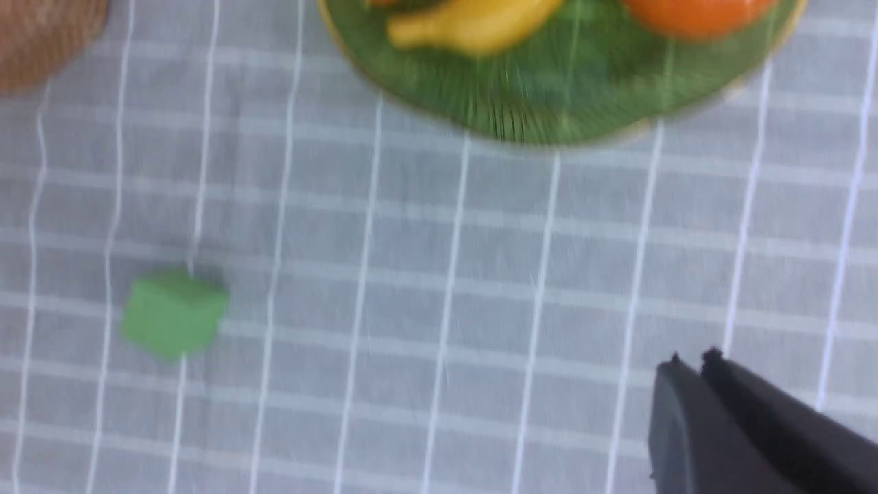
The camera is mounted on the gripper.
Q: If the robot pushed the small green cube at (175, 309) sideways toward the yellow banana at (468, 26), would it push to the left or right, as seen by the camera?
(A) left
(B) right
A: (B) right
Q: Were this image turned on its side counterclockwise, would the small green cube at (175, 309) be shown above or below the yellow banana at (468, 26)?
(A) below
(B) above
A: (A) below
